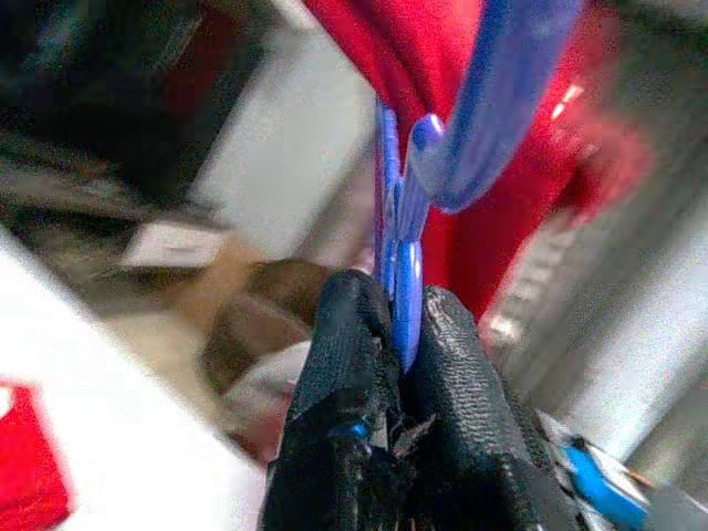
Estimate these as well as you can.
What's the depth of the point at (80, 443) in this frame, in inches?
17.0 inches.

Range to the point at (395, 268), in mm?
79 millimeters.

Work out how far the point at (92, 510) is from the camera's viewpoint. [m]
0.388 meters.

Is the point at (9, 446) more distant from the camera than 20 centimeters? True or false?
True.

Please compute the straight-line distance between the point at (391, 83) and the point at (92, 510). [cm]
45.2 centimeters.

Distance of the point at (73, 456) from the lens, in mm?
419 millimeters.

